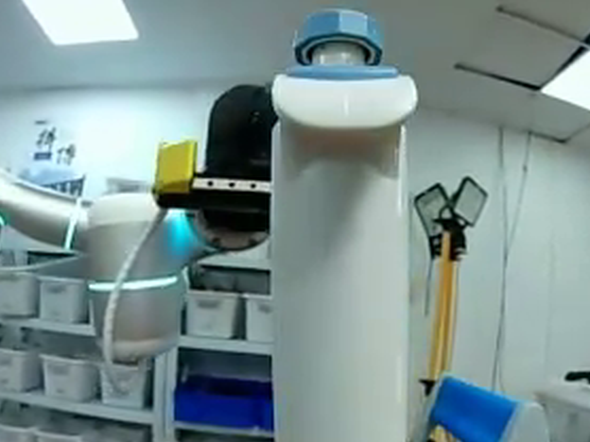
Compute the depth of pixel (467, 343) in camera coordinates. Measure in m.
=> Depth: 2.646 metres.
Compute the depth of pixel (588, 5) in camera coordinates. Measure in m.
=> Depth: 1.633 metres.
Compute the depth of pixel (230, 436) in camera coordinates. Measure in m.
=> Depth: 2.293 metres.
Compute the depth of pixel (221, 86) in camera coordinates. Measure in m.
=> Depth: 3.064 metres.
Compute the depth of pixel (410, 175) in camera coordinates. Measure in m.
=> Depth: 2.916 metres.
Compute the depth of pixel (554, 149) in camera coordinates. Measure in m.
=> Depth: 3.040 metres.
